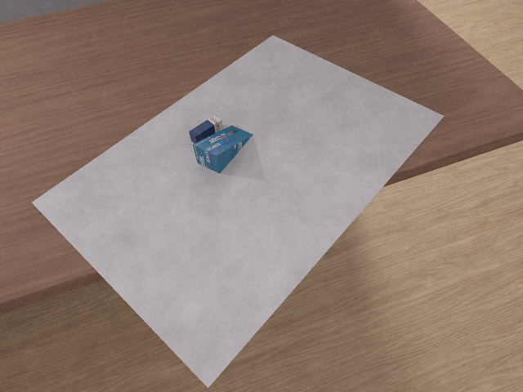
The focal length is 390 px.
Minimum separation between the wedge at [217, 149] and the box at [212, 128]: 0.007 m
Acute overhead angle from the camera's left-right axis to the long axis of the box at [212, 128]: 43 deg
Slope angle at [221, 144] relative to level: 24 deg
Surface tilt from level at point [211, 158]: 89 deg
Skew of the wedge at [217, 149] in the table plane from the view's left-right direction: 58 deg
